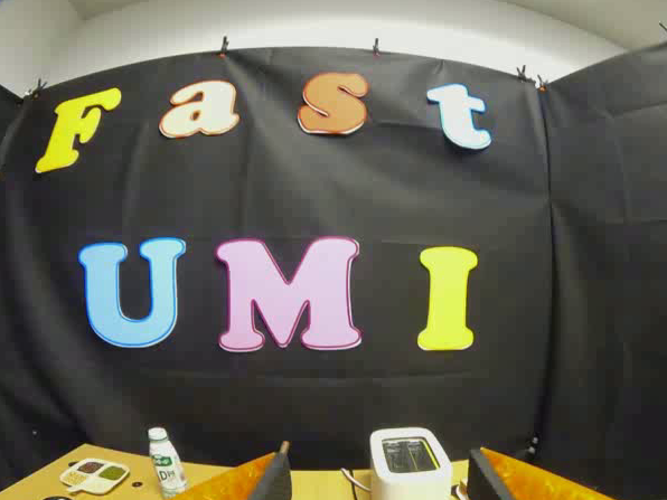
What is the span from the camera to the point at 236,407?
2.768ft

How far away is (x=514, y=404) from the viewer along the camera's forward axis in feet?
2.855

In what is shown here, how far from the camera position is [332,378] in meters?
0.871

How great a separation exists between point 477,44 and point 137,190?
1533 mm

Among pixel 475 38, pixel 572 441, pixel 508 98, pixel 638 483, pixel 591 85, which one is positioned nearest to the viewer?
pixel 638 483

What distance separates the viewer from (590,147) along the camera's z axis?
90.1cm

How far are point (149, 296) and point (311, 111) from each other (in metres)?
0.774

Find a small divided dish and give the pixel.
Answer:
[94,475]

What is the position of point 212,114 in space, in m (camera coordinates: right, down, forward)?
(-0.392, -0.497, 1.027)

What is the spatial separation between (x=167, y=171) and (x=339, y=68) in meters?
0.677

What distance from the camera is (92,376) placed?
81.5 centimetres

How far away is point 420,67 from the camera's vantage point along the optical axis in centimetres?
113.7

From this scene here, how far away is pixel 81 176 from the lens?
901mm

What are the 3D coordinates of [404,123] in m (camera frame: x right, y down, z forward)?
(0.211, -0.459, 1.056)

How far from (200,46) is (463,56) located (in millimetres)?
1060

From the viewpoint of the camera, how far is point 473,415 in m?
0.859

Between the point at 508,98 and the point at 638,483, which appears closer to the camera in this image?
the point at 638,483

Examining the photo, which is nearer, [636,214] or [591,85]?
[636,214]
